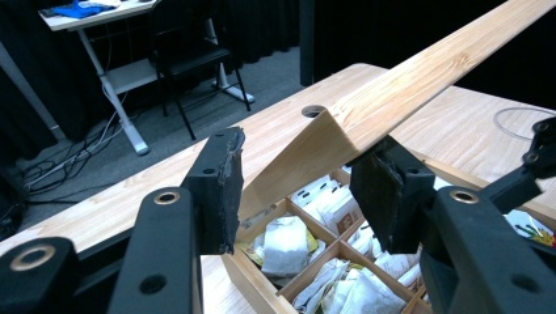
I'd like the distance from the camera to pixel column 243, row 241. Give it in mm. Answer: Around 263 millimetres.
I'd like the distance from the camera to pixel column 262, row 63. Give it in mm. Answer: Around 2658 millimetres.
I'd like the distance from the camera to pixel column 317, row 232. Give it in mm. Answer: Around 261 millimetres.
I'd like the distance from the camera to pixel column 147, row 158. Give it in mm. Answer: Around 1659 millimetres.
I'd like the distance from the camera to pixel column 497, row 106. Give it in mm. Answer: Around 501 millimetres.
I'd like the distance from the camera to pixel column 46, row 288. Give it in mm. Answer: Around 50 millimetres.
